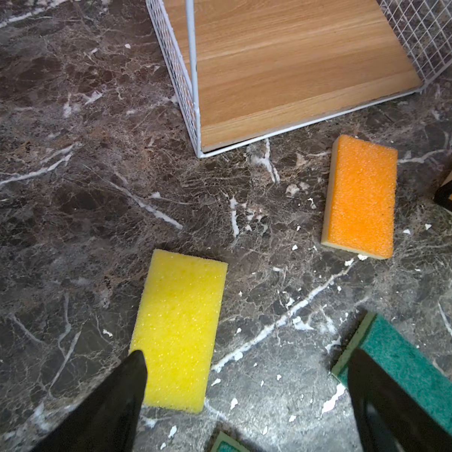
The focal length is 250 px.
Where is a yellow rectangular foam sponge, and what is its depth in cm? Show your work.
Location: (178, 316)
Edges: (135, 324), (214, 338)
Size in pixels = sqrt((214 - 135)^2 + (338 - 324)^2) = 80 px
True size: about 6.7 cm
Distance from the camera = focal length * true size / size in pixels = 250 * 6.7 / 80 = 20.9 cm
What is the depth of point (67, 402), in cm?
21.2
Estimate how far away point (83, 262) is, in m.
0.238
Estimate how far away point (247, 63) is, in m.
0.295
